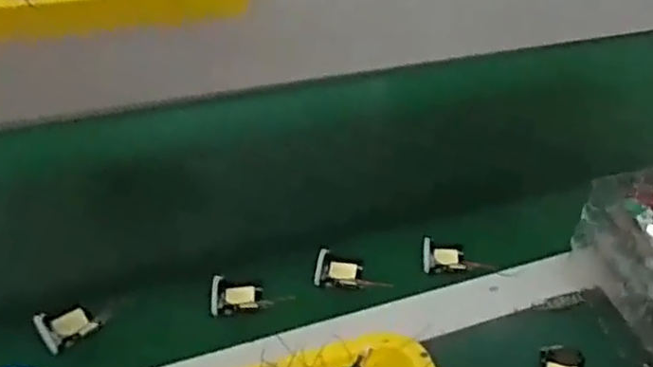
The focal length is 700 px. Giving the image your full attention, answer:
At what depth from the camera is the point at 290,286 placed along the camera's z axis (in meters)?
0.66

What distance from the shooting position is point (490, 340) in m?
0.59

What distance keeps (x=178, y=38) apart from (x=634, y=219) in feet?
2.45

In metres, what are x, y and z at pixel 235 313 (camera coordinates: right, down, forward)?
(-0.076, 0.115, 0.637)

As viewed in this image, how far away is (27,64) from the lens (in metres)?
0.95

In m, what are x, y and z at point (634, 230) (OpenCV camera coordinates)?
(0.268, 0.041, 0.572)

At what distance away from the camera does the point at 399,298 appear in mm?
649

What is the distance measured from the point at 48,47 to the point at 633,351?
79.1 cm

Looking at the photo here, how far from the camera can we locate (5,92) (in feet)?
3.09

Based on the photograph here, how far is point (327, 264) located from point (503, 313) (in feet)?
0.56

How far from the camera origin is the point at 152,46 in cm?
107.0

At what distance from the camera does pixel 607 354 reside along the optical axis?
574 mm

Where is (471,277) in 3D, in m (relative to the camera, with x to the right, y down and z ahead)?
(0.142, 0.090, 0.659)

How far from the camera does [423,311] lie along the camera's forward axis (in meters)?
0.62

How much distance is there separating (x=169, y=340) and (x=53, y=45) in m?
0.51

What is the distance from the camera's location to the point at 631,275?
1.873ft
